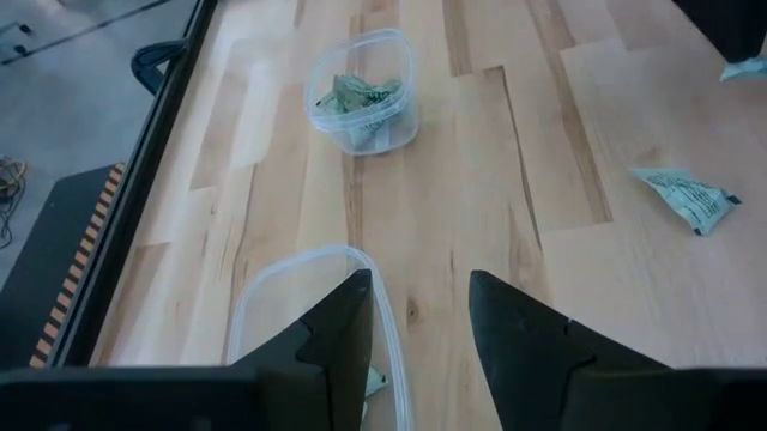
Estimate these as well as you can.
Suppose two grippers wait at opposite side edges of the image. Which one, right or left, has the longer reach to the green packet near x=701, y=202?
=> left
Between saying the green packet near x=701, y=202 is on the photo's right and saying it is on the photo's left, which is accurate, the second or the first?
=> the first
